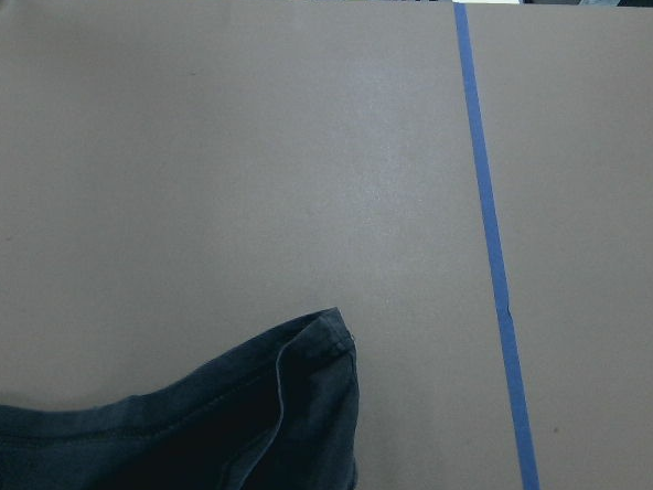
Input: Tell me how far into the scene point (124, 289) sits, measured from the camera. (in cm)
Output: Estimated at 32.6 centimetres.
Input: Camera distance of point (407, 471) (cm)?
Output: Maybe 29.5 centimetres.
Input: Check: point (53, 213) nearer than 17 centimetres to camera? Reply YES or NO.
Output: NO
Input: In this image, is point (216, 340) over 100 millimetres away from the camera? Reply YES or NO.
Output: YES
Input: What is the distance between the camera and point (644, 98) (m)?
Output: Somewhere near 0.410 metres.
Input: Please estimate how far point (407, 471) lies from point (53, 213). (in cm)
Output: roughly 28.0 centimetres
